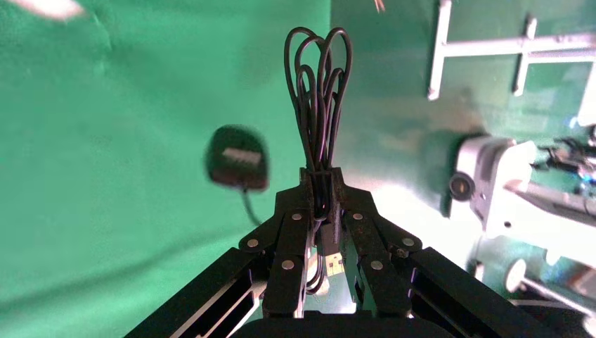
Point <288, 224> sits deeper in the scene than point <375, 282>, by 2.9 cm.
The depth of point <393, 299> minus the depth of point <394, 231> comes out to -3.1 cm.
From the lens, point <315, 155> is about 14.9 cm away.
